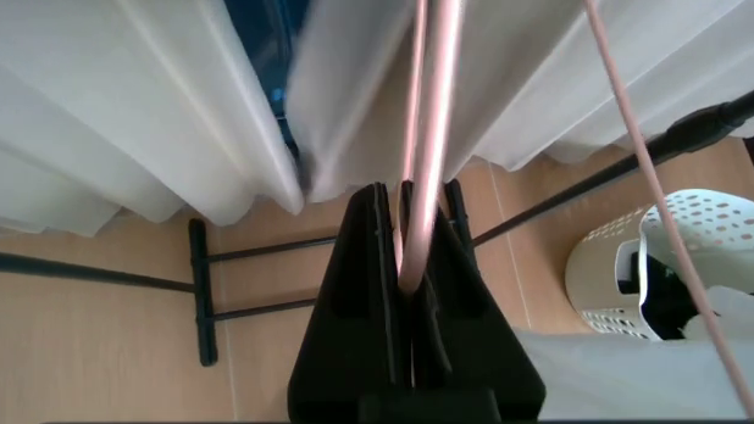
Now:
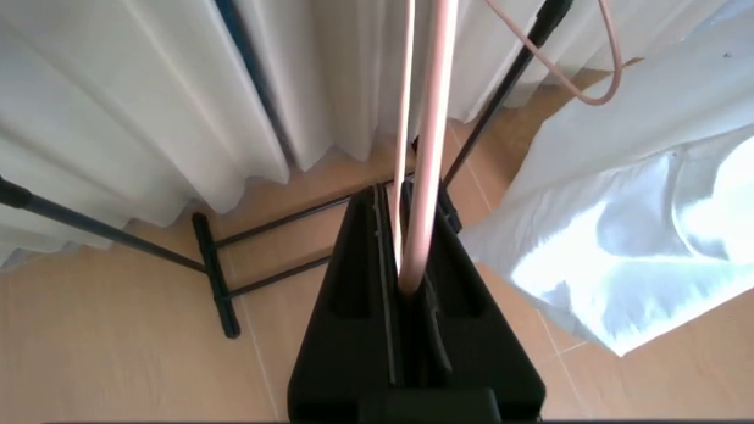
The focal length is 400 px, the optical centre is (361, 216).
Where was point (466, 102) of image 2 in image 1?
[516, 153]
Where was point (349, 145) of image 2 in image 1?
[375, 177]
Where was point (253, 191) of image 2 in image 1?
[260, 209]
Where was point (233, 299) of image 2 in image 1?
[217, 323]
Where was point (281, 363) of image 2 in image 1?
[255, 404]
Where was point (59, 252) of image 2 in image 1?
[41, 233]
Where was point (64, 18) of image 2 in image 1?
[25, 17]
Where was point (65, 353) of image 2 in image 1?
[26, 347]
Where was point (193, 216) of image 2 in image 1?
[190, 221]
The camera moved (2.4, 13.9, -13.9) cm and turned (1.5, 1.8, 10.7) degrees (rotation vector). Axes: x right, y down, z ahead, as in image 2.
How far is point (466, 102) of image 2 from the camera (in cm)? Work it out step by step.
Same point in image 1: (516, 153)
Lens distortion: small
Corrected for the turn = (516, 153) rotated by (-1.5, -1.8, -10.7) degrees = (488, 138)
Parallax in y = 138 - 102 = 36 px
Pixels from centre = 138 - 216 = -78 px
Depth = (focal length * move down - pixels from centre * move ahead) / parallax = (400 * 13.9 - (-78) * (-13.9)) / 36 = (5560 - 1084.2) / 36 = 4475.8 / 36 = 124.3 cm
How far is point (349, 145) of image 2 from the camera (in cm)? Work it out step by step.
Same point in image 1: (375, 177)
Lens distortion: small
Corrected for the turn = (375, 177) rotated by (-1.5, -1.8, -10.7) degrees = (356, 187)
Parallax in y = 187 - 145 = 42 px
Pixels from centre = 187 - 216 = -29 px
Depth = (focal length * move down - pixels from centre * move ahead) / parallax = (400 * 13.9 - (-29) * (-13.9)) / 42 = (5560 - 403.1) / 42 = 5156.9 / 42 = 122.8 cm
